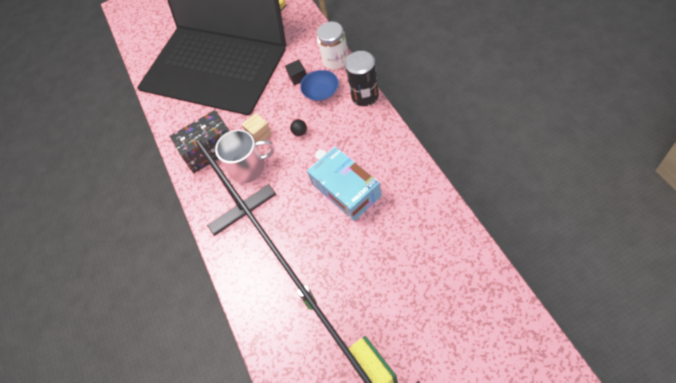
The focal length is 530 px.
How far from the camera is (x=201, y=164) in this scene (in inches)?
47.97

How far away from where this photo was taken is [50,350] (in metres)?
1.970

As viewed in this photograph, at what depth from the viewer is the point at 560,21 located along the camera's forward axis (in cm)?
240.2

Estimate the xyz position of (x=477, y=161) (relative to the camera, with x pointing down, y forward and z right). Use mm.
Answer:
(-118, 2106, 549)

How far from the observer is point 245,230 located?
1.135 m

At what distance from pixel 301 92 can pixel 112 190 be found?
1.370 meters

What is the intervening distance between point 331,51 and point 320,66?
0.079 m

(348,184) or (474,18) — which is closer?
(348,184)

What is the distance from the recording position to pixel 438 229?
1.072m

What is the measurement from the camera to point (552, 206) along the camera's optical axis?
1967 millimetres

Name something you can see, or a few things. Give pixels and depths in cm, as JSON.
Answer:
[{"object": "block", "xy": [257, 128], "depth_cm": 121.2}, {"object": "ball", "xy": [298, 128], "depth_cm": 120.5}, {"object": "cube", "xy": [296, 72], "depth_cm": 128.5}, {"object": "mug", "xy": [238, 149], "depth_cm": 121.8}]

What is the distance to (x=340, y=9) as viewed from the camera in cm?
264.1

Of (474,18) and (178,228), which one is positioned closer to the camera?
(178,228)

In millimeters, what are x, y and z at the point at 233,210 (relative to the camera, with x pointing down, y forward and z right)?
(40, 1149, -224)

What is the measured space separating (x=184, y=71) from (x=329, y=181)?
55.4cm

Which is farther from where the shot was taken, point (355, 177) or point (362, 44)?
point (362, 44)

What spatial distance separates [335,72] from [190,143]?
39.7 centimetres

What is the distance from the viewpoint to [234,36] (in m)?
1.408
